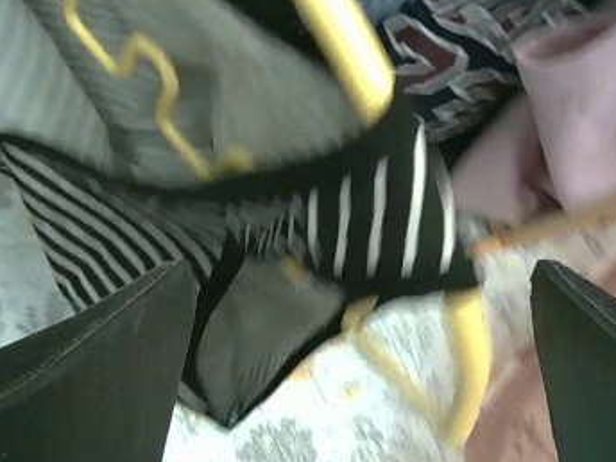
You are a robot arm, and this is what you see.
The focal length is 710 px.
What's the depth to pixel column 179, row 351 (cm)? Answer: Around 14.3 centimetres.
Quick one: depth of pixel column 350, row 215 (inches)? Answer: 6.6 inches from the camera.
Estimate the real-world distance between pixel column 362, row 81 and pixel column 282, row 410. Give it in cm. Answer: About 41.6 centimetres, straight-line.
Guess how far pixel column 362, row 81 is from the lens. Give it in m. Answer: 0.145 metres, roughly.
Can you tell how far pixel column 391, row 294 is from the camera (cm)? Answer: It's about 17.4 centimetres away.
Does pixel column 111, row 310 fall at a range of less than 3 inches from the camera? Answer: No
